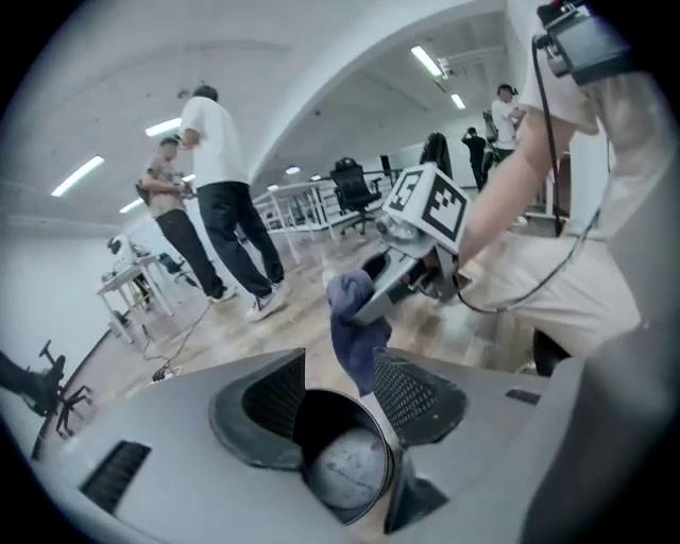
Input: From the camera's point of view, is the spot at pixel [238, 354] more than 52 cm away?
A) Yes
B) No
Output: A)
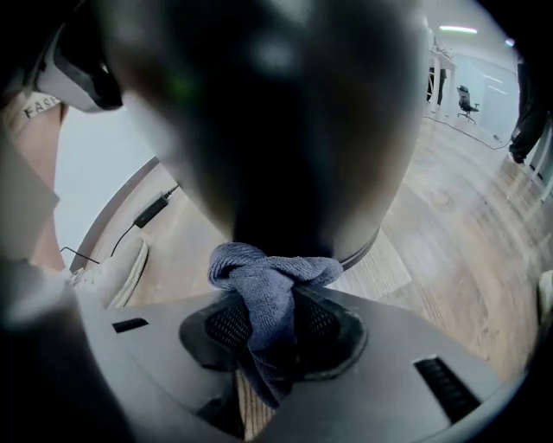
Input: From the camera's point of view, is the bunched blue-grey cloth seen at [263, 280] more than 16 cm away?
A) Yes
B) No
Output: B)
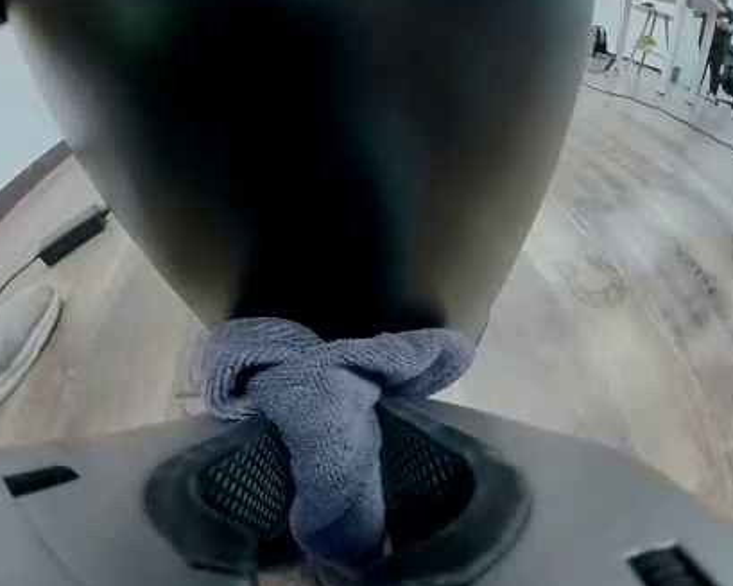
Input: From the camera's point of view, is the blue-grey cloth seen at [328, 418] more than 12 cm away?
A) Yes
B) No
Output: B)
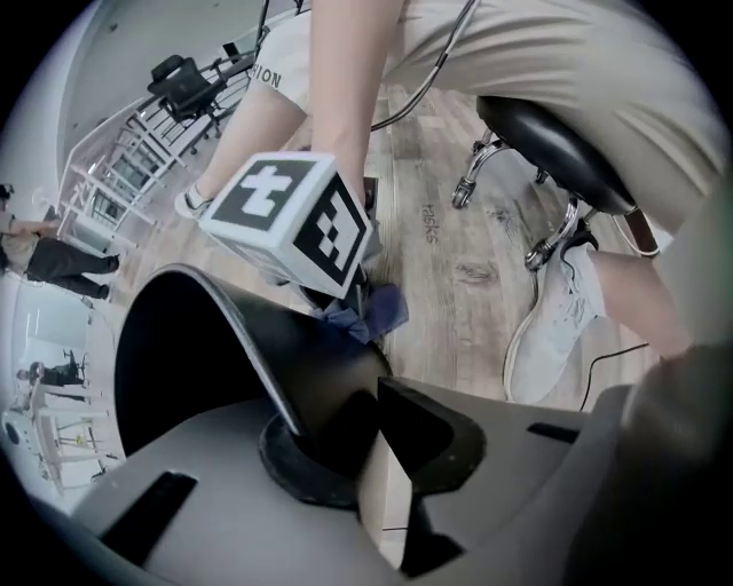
Input: From the camera's point of view, is the spot at pixel [450, 346] more than 10 cm away?
A) Yes
B) No
Output: A)
